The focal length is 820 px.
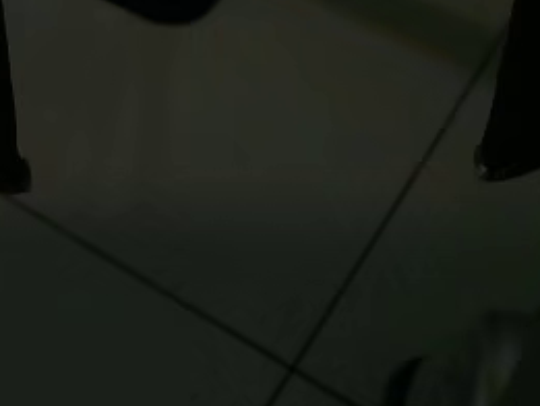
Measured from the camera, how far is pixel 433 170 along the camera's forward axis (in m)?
0.648

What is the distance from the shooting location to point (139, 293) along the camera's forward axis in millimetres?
617

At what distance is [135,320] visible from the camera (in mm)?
608

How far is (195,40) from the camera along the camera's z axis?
706 mm

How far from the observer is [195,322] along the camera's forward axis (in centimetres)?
60.5

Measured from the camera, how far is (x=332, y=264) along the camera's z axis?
2.036ft

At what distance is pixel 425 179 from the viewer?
646 millimetres

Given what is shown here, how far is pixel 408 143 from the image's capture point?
660 millimetres
